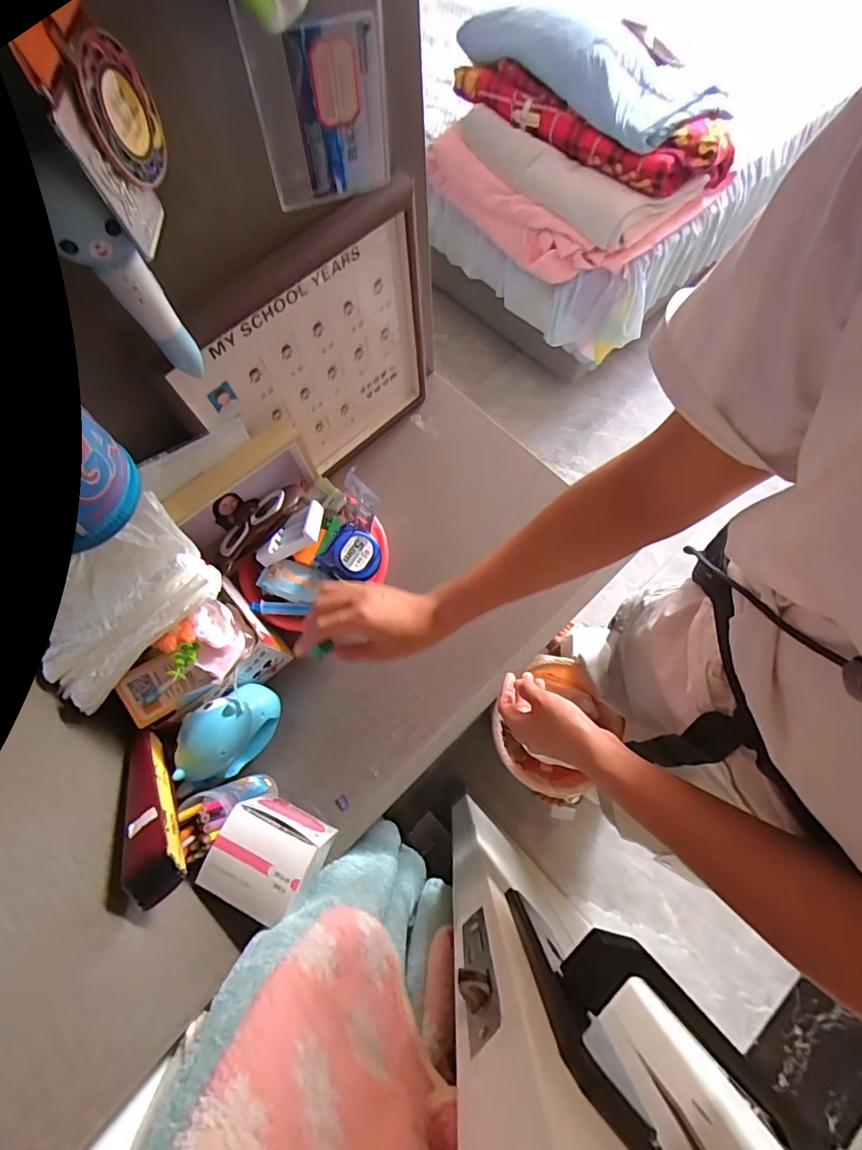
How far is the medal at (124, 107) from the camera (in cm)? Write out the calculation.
Endpoints: (79, 30), (158, 188)
True size: about 10.0 cm
Size in pixels = sqrt((158 - 79)^2 + (188 - 30)^2) = 177 px
Focal length: about 480 px
Distance = focal length * true size / size in pixels = 480 * 10.0 / 177 = 27.1 cm
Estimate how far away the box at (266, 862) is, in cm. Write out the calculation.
Endpoints: (296, 806), (233, 908)
True size: about 10.3 cm
Size in pixels = sqrt((296 - 233)^2 + (908 - 806)^2) = 120 px
Distance = focal length * true size / size in pixels = 480 * 10.3 / 120 = 41.2 cm
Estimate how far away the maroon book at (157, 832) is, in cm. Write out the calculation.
Endpoints: (151, 732), (150, 910)
True size: about 14.5 cm
Size in pixels = sqrt((151 - 150)^2 + (910 - 732)^2) = 178 px
Distance = focal length * true size / size in pixels = 480 * 14.5 / 178 = 39.1 cm
